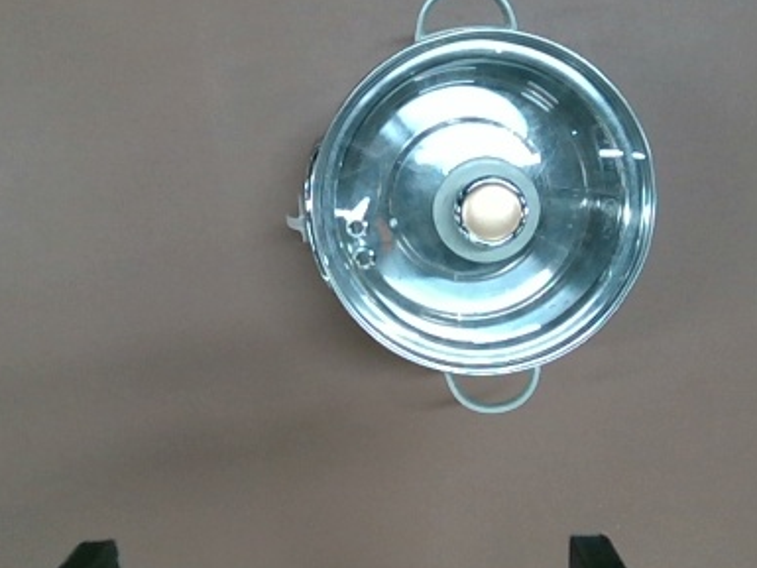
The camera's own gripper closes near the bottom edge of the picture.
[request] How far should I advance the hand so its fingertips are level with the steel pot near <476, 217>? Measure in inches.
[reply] 13.0 inches
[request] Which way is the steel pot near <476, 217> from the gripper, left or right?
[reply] right
